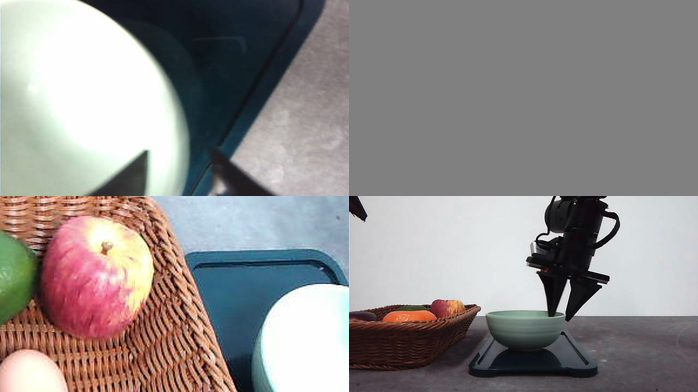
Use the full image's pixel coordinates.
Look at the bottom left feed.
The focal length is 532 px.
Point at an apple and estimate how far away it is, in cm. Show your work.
Location: (98, 276)
Opposite edges: (91, 337), (102, 217)
Span in pixels = sqrt((102 - 91)^2 + (337 - 217)^2) = 121 px
Physical span: about 7.6 cm
Distance = focal length * physical span / span in pixels = 532 * 7.6 / 121 = 33.4 cm
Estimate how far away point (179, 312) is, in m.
0.35
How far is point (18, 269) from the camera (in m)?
0.32
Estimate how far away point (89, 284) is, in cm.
31.4
